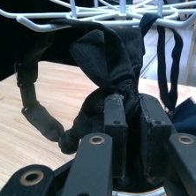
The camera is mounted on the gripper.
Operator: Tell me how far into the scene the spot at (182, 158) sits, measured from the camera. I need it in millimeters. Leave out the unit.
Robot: 59
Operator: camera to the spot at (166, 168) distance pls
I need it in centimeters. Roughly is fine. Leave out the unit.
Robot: 7
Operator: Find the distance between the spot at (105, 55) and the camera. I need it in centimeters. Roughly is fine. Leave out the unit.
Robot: 11
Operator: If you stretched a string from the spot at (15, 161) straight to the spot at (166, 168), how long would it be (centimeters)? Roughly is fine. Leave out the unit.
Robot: 28
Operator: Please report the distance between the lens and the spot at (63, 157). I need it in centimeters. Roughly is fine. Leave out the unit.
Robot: 30
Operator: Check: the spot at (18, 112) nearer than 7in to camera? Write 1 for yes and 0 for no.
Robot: 0
